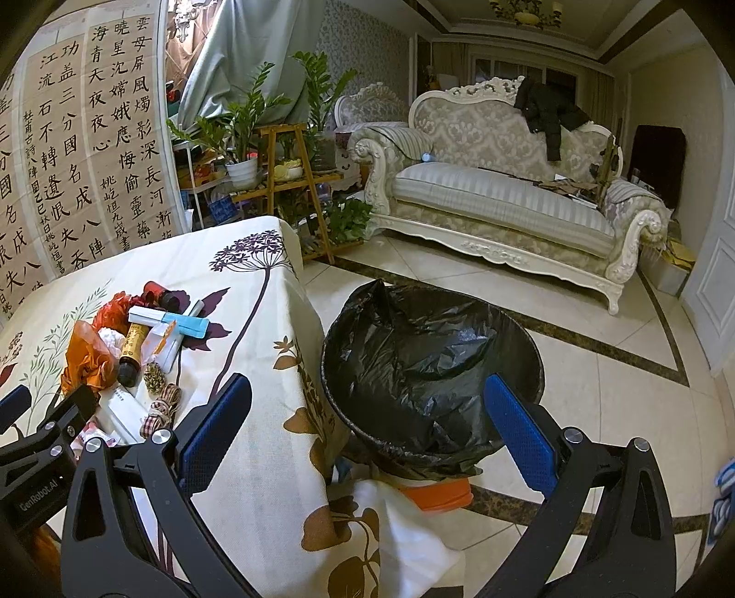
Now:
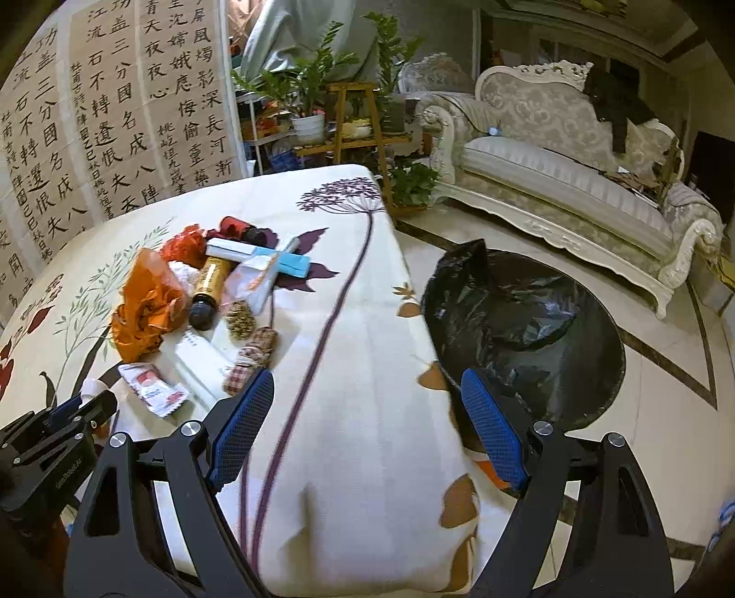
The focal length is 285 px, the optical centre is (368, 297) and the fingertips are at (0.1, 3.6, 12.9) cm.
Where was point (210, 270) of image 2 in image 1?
[131, 335]
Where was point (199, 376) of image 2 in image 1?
[125, 425]
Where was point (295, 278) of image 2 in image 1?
[197, 339]
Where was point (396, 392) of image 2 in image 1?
[267, 436]
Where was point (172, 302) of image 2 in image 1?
[102, 365]
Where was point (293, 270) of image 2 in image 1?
[195, 332]
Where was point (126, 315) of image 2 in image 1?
[70, 376]
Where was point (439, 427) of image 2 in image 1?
[300, 466]
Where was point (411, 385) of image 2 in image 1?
[279, 430]
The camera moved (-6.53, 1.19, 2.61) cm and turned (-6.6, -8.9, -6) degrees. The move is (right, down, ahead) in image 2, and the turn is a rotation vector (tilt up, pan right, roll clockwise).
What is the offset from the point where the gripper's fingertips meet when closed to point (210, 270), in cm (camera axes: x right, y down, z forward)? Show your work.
Match in image 1: (131, 335)
Lens distortion: too large to triangulate
Depth by eye: about 21.4 cm
Right of the camera: about -13.4 cm
Down from the camera: about -2.2 cm
Offset = (right, down, depth) - fingertips = (-13.4, -2.2, 21.4) - (0.1, 3.6, 12.9) = (-13.5, -5.8, 8.5) cm
Is that point where the fingertips would close? no
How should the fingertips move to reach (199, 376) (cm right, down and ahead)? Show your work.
Match in image 1: (125, 425)
Lens distortion: too large to triangulate
Depth by eye: about 15.5 cm
Right of the camera: about -10.9 cm
Down from the camera: about 5.1 cm
Offset = (right, down, depth) - fingertips = (-10.9, 5.1, 15.5) - (0.1, 3.6, 12.9) = (-11.0, 1.5, 2.6) cm
Is that point where the fingertips would close? no
